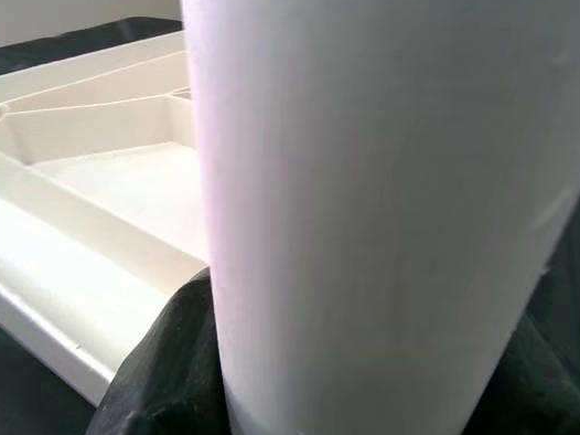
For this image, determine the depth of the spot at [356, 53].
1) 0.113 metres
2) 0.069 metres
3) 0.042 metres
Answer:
3
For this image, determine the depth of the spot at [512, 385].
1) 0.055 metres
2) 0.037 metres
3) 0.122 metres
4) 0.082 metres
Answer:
1
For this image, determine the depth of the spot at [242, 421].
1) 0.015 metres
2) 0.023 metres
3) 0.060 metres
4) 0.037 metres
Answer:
3
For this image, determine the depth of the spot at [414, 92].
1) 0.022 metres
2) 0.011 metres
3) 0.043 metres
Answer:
3
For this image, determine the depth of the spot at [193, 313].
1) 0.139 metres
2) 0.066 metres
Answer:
2
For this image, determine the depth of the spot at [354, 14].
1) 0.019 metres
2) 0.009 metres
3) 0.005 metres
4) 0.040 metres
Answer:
4
